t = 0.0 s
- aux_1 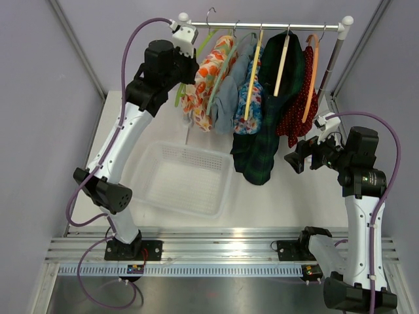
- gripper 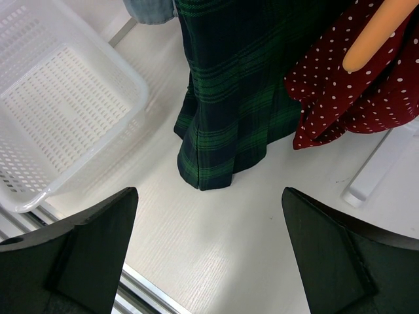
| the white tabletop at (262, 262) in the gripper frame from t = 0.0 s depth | 0.394 m. |
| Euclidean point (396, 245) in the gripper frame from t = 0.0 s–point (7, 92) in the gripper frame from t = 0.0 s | 0.675 m. |
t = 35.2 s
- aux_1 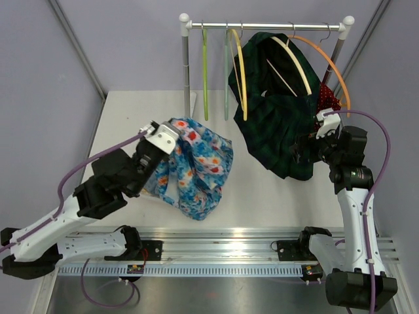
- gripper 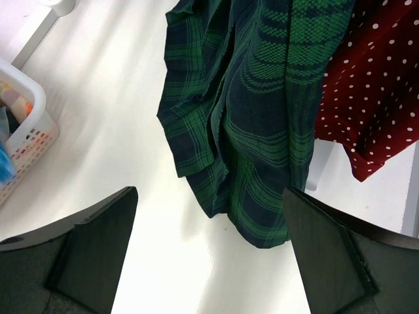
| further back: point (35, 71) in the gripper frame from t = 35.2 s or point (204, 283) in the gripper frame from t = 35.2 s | Point (35, 71) in the gripper frame from t = 35.2 s. |
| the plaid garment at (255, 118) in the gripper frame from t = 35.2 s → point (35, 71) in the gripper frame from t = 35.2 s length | 0.471 m. |
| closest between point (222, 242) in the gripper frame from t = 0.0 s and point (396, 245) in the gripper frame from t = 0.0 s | Point (396, 245) in the gripper frame from t = 0.0 s. |
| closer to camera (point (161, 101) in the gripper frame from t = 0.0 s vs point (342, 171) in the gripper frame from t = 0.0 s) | Point (342, 171) in the gripper frame from t = 0.0 s. |
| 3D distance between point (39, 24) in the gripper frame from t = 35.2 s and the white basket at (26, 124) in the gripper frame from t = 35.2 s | 0.262 m. |
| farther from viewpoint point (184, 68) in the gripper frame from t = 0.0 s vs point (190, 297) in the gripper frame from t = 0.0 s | Point (184, 68) in the gripper frame from t = 0.0 s. |
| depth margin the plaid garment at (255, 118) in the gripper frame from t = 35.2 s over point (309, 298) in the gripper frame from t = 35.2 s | 0.041 m. |
